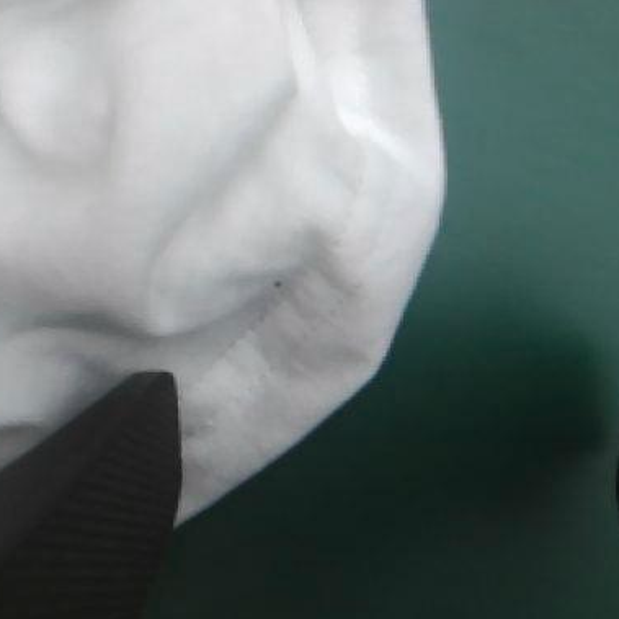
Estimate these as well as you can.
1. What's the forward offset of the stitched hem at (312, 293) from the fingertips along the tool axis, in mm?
5 millimetres
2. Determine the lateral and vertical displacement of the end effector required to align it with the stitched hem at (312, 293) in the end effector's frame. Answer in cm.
left 1.3 centimetres / up 2.1 centimetres
